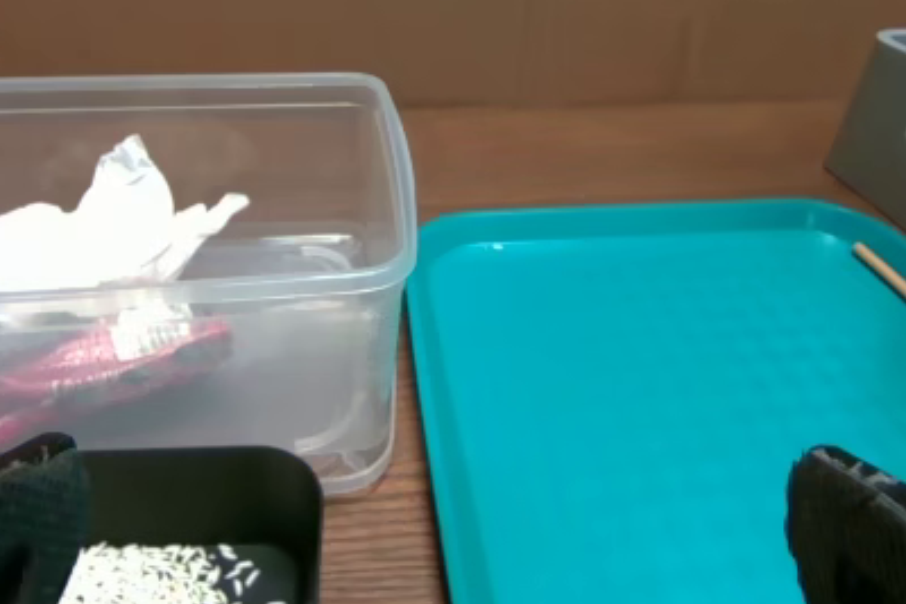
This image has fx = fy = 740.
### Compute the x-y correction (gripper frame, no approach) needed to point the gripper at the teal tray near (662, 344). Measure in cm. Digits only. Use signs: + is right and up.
(11.2, -15.1)

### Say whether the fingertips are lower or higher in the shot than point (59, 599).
Higher

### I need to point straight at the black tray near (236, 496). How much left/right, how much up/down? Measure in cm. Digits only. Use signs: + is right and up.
(-7.1, -12.8)

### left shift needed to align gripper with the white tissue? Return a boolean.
True

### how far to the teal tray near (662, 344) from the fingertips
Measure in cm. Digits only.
30.2

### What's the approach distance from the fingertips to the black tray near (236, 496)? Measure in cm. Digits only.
11.5

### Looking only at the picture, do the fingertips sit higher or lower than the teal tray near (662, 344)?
Lower

